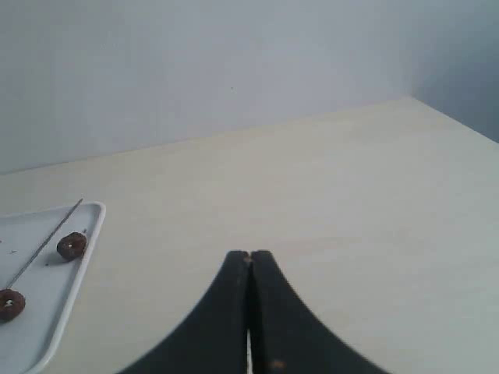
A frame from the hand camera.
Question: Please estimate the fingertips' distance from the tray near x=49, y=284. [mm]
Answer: That's about 358 mm.

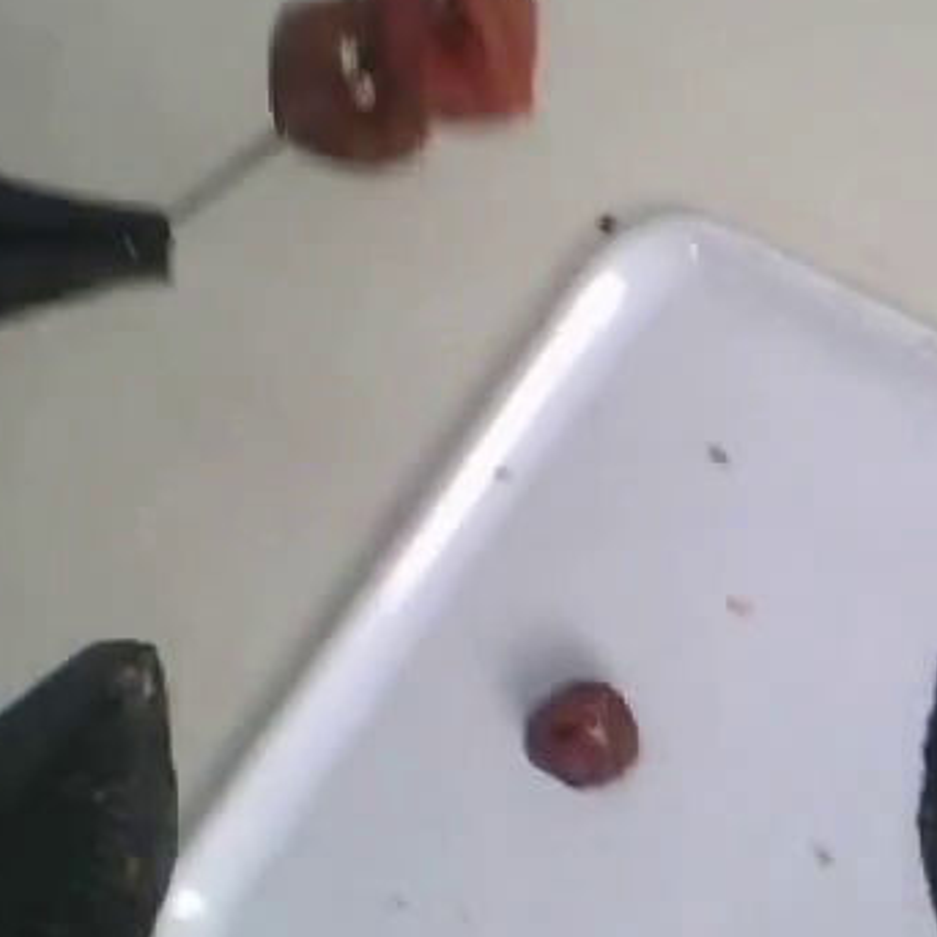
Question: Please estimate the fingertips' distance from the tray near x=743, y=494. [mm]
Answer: That's about 215 mm.

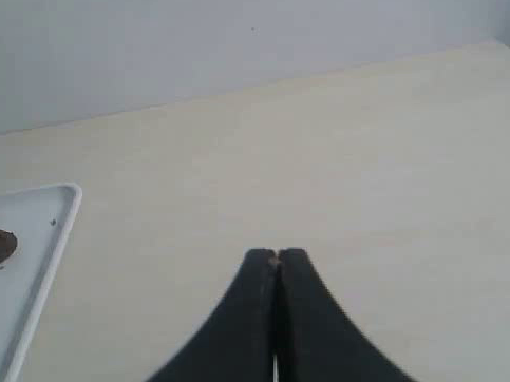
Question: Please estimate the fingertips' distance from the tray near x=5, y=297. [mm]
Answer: That's about 357 mm.

